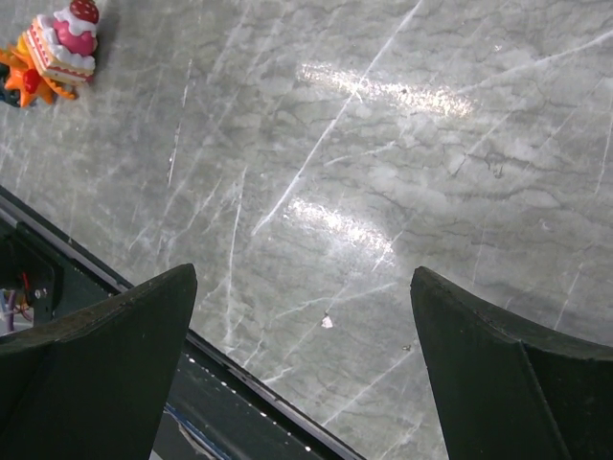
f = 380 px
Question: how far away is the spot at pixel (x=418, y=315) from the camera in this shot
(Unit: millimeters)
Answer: 140 mm

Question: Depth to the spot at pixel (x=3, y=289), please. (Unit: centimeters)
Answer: 44.3 cm

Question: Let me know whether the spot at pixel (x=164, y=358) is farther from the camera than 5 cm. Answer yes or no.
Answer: yes

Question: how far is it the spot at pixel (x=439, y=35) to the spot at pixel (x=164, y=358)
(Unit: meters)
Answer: 0.196 m

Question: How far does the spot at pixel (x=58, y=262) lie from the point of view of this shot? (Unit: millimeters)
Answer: 423 mm

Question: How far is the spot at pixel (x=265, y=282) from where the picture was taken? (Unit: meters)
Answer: 0.270 m

